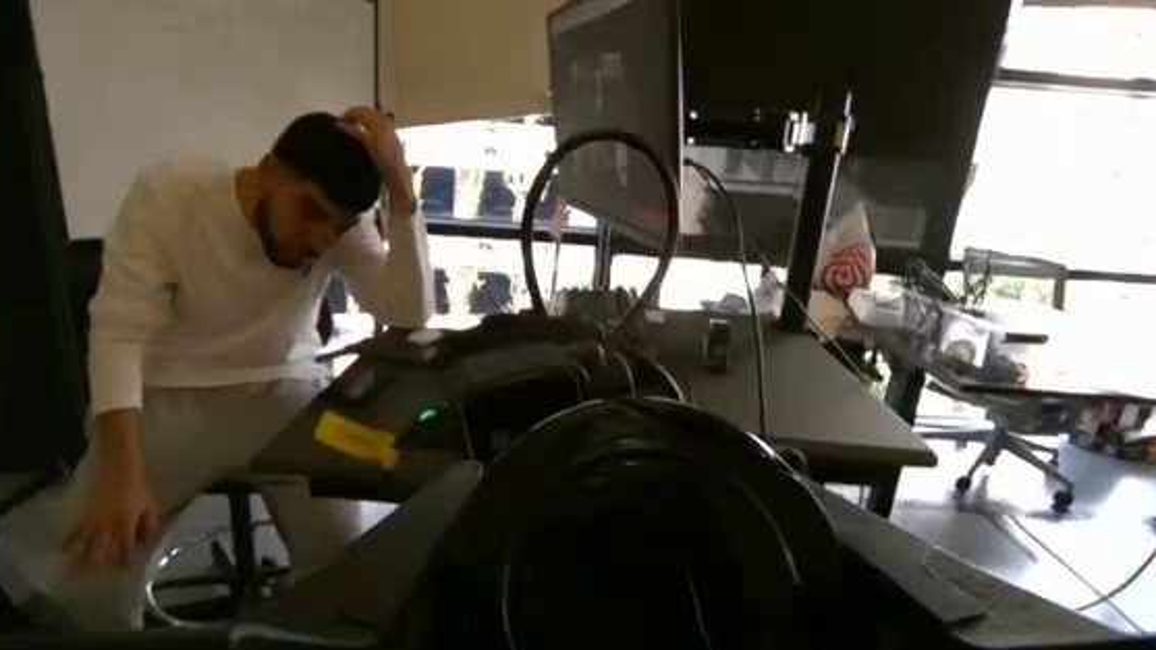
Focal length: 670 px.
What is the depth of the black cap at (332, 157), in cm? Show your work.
Physical span ≈ 15.9 cm
Edges: (290, 125), (379, 193)
Span in pixels = √((379 − 290)² + (193 − 125)²) = 112 px
Distance from the camera = focal length × physical span ÷ span in pixels = 670 × 15.9 ÷ 112 = 95.1 cm
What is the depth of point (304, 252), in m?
1.07
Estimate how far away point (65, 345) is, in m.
1.97
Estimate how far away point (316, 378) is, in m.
1.29
